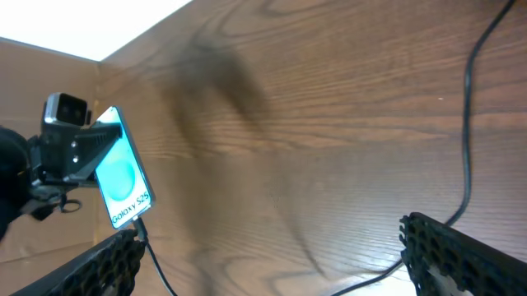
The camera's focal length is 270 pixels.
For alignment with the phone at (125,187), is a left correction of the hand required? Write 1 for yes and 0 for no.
1
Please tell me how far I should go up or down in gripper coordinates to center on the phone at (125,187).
0.103 metres down
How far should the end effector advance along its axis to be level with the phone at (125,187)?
approx. 0.191 metres
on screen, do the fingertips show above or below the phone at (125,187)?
below
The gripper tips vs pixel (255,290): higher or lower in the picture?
higher
